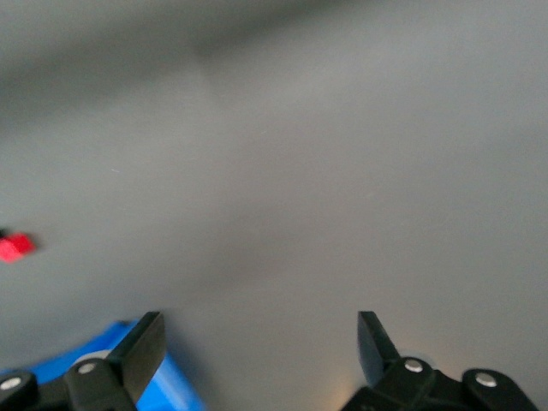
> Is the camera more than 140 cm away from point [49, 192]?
no
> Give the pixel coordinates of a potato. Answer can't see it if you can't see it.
can't see it
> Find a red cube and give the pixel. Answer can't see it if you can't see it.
[13, 247]
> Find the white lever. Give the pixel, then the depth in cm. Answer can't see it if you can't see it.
can't see it
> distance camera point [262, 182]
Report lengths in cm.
58.7 cm
